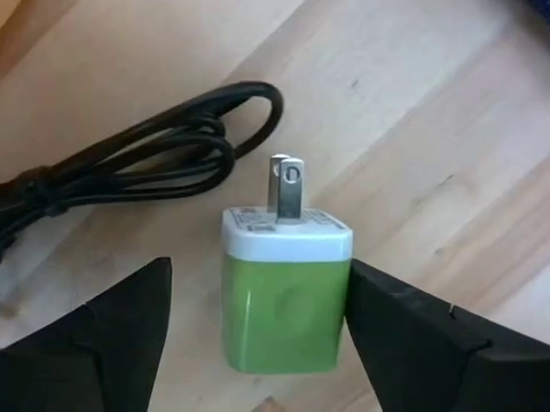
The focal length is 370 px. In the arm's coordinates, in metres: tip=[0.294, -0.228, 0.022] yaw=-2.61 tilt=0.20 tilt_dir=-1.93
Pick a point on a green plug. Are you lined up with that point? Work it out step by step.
Green plug: pixel (285, 300)
Spot straight below the gripper: (257, 274)
Offset right in the image ~ 0.003 m
Offset up in the image ~ -0.001 m
Image right, in the arm's axes = (cos(yaw), sin(yaw)) = (cos(-2.61), sin(-2.61)) = (-0.862, -0.507)
Image up, in the arm's axes = (-sin(yaw), cos(yaw)) = (0.507, -0.862)
Move = offset right * image right + offset up * image up = 0.003 * (-0.862, -0.507) + (-0.001) * (0.507, -0.862) = (-0.003, -0.001) m
Target = tip + move = (0.294, -0.228) + (-0.003, -0.001) = (0.291, -0.229) m
Distance to move = sqrt((-0.003)**2 + (-0.001)**2) = 0.003 m
Lined up (within 0.02 m)? 0.003 < 0.02, so yes
